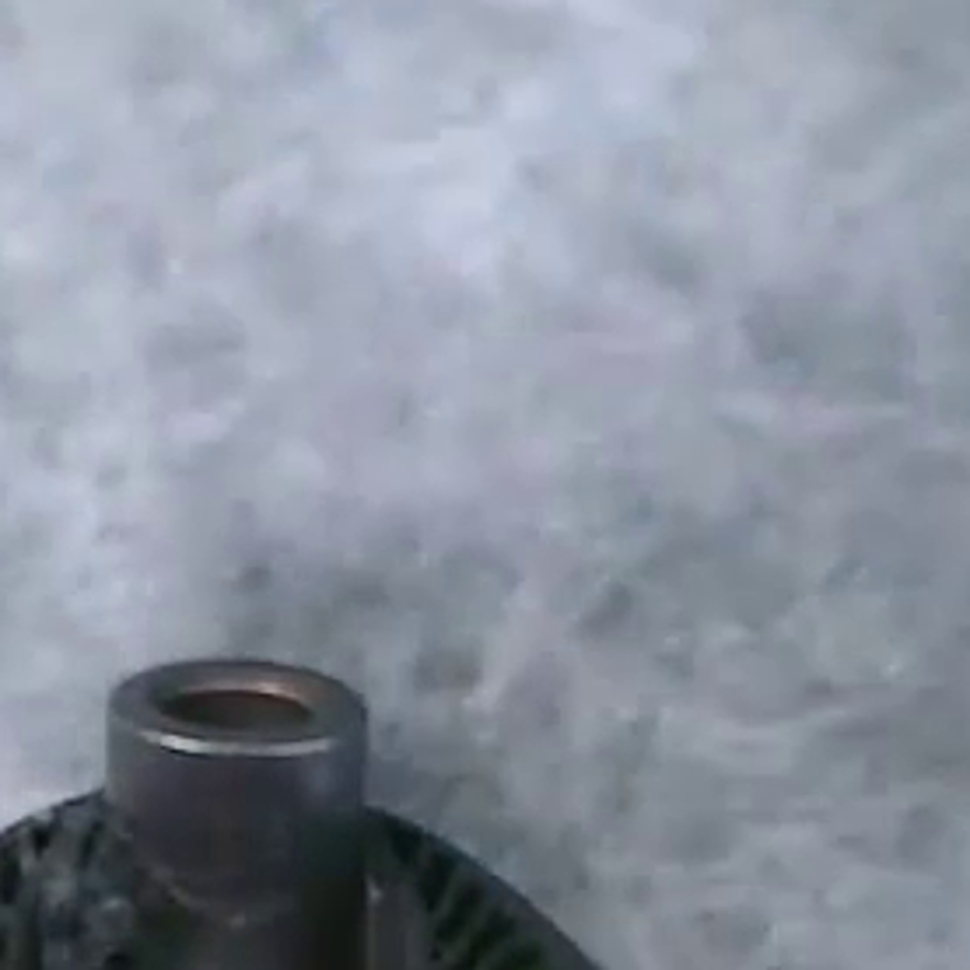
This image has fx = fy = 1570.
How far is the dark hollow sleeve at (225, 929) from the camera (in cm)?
11.6
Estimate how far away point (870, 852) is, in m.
0.131
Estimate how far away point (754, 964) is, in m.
0.133
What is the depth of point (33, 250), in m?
0.118
